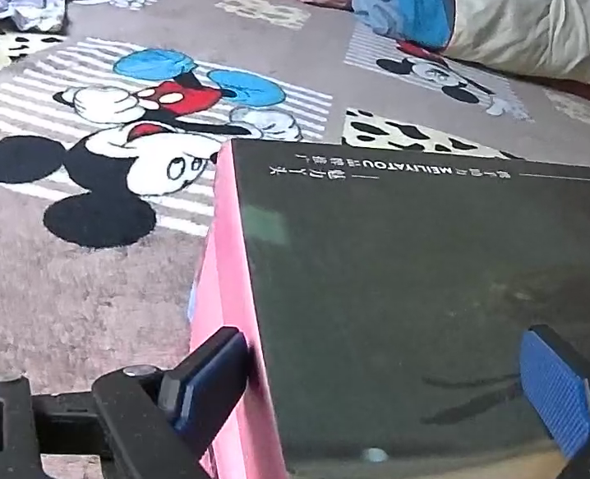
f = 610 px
* **nearer item, the spot at (262, 93) vs the spot at (203, 416):** the spot at (203, 416)
* **lens-to-spot at (548, 460) distance:** 12.2 centimetres
* **distance from the spot at (483, 441) to the spot at (236, 30):** 74.2 centimetres
* **the spot at (483, 441) range from camera:** 12.5 centimetres
* **the spot at (236, 30) compared to the spot at (175, 130), nearer:** the spot at (175, 130)
